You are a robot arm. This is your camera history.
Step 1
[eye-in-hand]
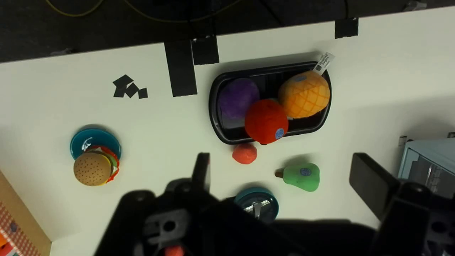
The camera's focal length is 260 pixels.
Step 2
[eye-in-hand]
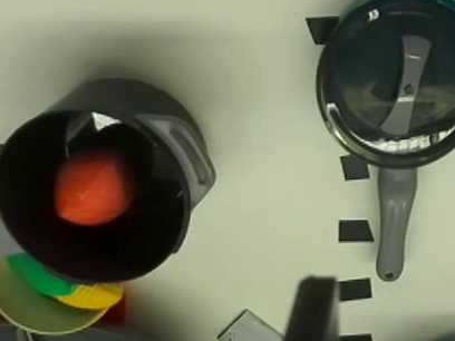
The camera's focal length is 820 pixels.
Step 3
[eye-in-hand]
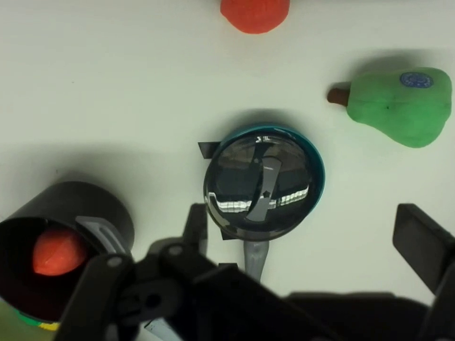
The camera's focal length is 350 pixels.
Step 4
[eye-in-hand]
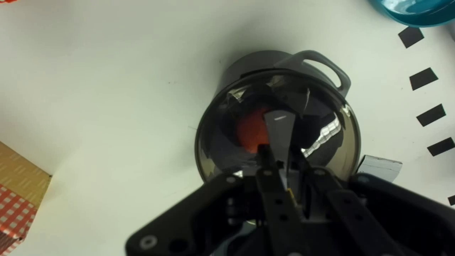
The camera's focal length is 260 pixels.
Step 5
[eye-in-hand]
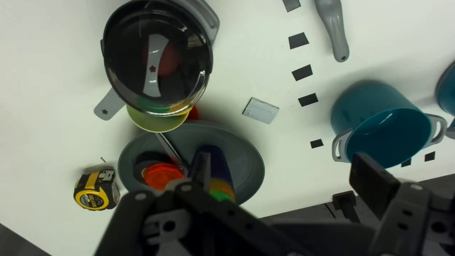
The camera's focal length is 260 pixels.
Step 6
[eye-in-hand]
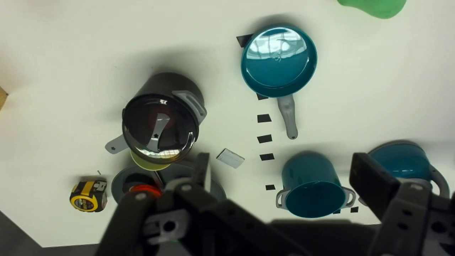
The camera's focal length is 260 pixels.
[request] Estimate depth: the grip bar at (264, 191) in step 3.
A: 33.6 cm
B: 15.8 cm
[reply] A
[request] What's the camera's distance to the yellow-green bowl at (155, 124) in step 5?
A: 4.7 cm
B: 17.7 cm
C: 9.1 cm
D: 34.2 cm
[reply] D
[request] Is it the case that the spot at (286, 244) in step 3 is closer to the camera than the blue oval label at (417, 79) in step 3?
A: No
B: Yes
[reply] A
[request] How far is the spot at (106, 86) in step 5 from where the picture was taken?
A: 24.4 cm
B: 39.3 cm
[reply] B
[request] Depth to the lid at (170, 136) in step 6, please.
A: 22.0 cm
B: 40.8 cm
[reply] B
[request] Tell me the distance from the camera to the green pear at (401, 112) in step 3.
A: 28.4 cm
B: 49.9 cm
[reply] A
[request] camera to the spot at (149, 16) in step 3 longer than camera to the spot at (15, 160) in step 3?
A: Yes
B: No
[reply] B
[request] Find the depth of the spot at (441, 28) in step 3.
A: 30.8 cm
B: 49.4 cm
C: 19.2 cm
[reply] A
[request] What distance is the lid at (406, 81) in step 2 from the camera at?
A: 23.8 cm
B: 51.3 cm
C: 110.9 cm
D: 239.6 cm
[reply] B
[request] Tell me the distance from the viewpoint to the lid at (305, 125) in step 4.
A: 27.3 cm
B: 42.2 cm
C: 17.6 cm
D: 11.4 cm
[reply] C
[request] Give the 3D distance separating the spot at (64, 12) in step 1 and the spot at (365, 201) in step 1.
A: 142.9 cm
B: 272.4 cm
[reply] A
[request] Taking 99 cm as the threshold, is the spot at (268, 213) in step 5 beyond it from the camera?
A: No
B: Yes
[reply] A
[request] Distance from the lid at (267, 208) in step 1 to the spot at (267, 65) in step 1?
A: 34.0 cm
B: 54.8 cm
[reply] A
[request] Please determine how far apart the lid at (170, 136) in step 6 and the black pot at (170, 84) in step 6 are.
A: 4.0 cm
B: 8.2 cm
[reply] B
